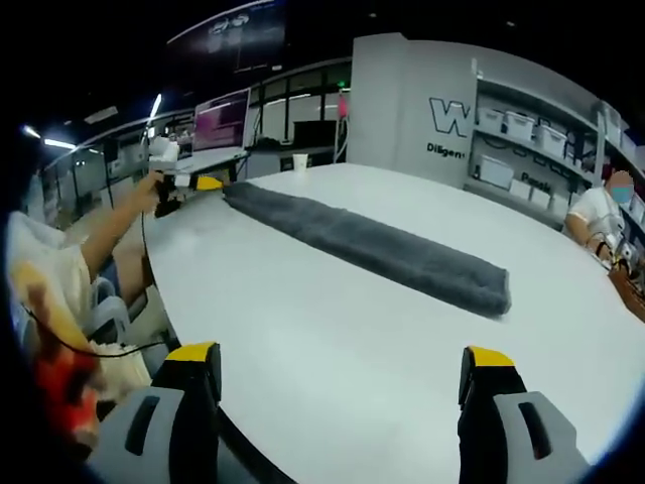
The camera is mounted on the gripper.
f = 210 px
Query: Does the spot at pixel (200, 153) sit beyond the 200 cm mark from the camera? True or false?
Result: false
Query: i need the depth for the spot at pixel (203, 381)
Answer in centimetres. Digits only.
Result: 6.4
Query: Answer this for the image: the spot at pixel (342, 349) closer to the camera than the spot at pixel (247, 274)? True or false?
Result: true
Query: From the camera's point of view, how much farther is the spot at pixel (424, 110) than the spot at pixel (400, 362) (centimetres)? Digits only.
Result: 190.4
Query: The spot at pixel (359, 98) is how far from the camera (centimetres)? Digits only.
Result: 234.7
Query: Could you tell me how far apart the spot at pixel (424, 110) and the spot at pixel (247, 274) really are (centimetres)? Digits only.
Result: 285.8
